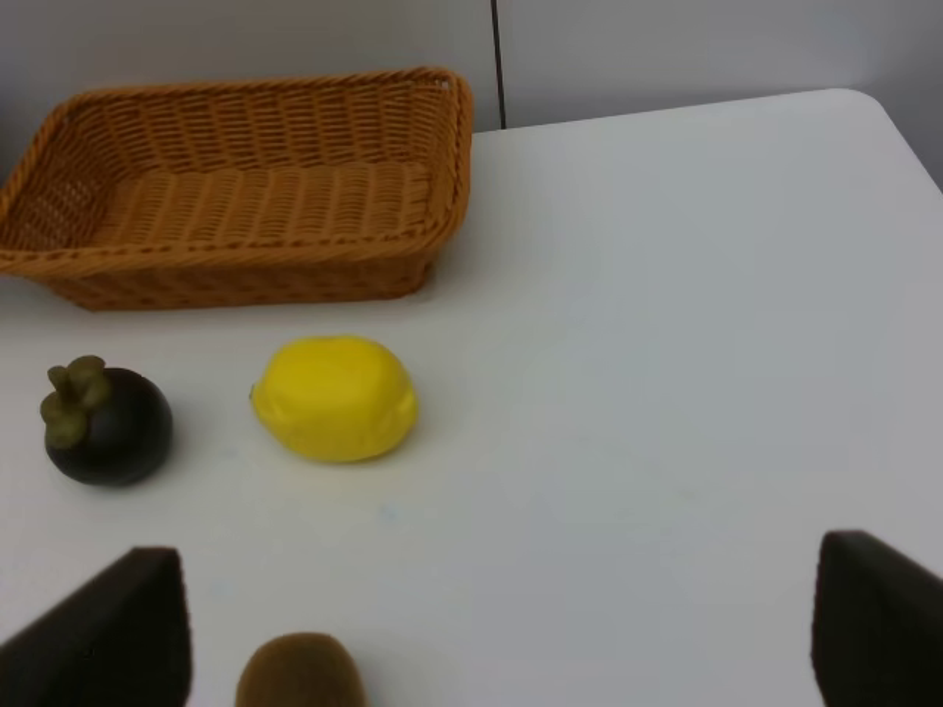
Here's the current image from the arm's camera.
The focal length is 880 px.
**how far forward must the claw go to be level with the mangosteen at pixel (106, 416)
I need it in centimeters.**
29.9 cm.

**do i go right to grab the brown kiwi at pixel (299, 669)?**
No.

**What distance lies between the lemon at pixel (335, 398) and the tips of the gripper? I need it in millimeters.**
324 mm.

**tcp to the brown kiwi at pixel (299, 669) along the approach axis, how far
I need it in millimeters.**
176 mm.

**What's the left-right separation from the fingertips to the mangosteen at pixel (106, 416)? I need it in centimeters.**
Left 18.2 cm.

